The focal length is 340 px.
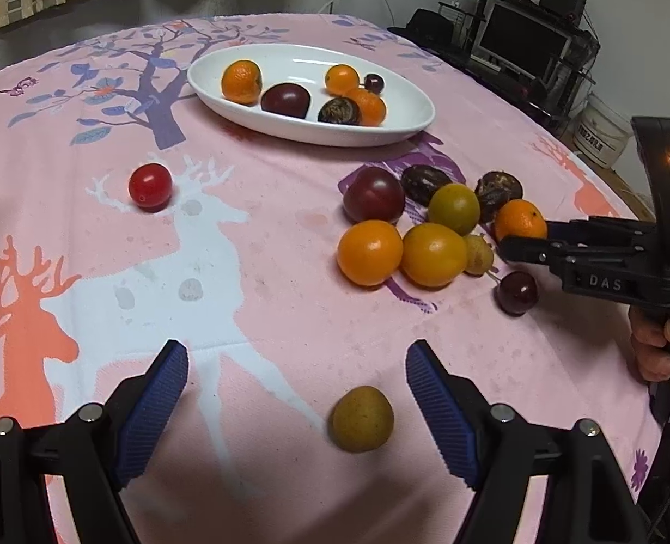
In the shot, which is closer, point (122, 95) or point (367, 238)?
point (367, 238)

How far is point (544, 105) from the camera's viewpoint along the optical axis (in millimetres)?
919

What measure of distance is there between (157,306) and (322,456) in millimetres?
106

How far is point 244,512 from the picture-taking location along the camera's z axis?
0.343ft

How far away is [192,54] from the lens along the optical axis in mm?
370

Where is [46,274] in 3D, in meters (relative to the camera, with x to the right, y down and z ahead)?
(-0.162, 0.003, 0.137)

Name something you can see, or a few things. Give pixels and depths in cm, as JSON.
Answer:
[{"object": "small brown fruit", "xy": [361, 419], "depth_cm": 12.2}]

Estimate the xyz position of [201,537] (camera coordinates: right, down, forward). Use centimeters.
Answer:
(-4.8, 10.6, 9.3)

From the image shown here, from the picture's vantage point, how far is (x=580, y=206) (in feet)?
1.052

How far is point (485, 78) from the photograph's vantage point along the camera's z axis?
0.970 m

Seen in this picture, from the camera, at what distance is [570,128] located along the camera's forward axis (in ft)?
3.886

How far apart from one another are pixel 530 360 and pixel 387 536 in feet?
0.437

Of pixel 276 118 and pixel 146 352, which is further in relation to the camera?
pixel 276 118

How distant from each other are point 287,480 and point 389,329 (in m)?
0.092

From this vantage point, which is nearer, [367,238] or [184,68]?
[367,238]

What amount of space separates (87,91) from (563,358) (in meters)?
0.529

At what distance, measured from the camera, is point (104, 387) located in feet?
0.385

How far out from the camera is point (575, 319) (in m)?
0.209
